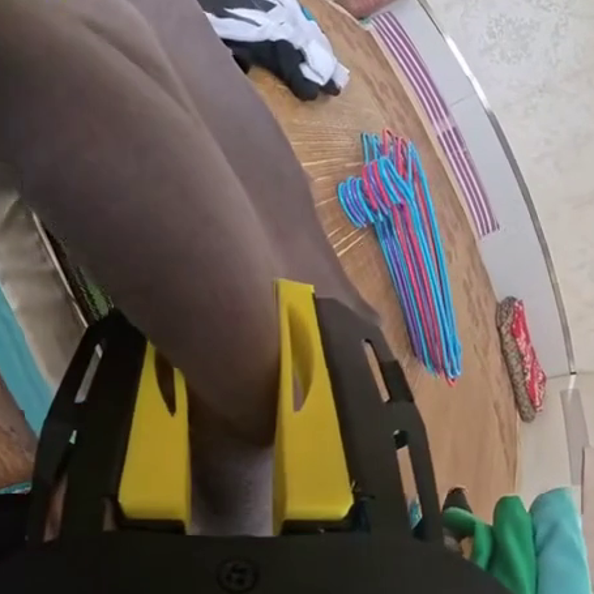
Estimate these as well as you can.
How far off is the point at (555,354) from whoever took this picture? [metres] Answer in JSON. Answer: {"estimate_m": 1.95}
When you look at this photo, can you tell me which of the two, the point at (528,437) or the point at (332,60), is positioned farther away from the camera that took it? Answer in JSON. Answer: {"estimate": "point at (528,437)"}
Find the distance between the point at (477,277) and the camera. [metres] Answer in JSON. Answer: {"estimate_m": 1.60}
